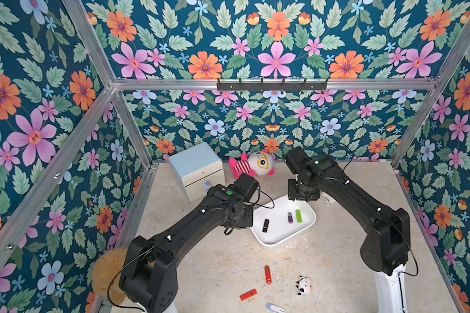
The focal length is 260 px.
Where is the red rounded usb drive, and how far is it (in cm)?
(267, 268), 90.1 cm
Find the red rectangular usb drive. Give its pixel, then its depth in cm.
(252, 293), 84.9 cm
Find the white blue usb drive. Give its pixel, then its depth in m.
(271, 307), 0.819 m
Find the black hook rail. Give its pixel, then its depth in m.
(221, 86), 0.941 m
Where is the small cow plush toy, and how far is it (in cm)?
(304, 285), 84.3 cm
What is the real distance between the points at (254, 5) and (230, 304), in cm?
92.6
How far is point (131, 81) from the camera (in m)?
0.954
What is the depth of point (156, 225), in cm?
101.6
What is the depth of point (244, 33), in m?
0.829
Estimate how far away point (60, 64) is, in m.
0.739
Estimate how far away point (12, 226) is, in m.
0.560
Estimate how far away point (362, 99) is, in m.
1.025
